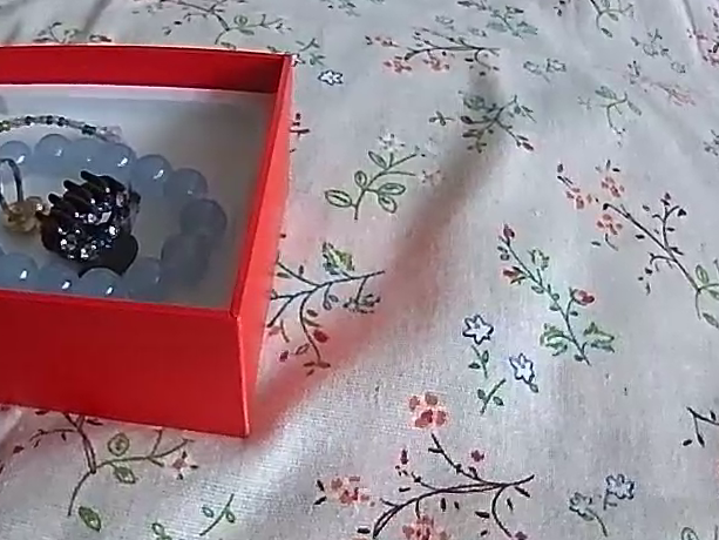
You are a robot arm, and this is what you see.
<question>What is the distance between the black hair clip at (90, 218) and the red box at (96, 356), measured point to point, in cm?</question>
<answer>3.3cm.</answer>
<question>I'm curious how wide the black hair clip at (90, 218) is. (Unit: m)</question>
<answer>0.022m.</answer>
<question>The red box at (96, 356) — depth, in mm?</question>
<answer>164mm.</answer>
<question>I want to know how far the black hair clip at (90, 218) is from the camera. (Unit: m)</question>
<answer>0.168m.</answer>
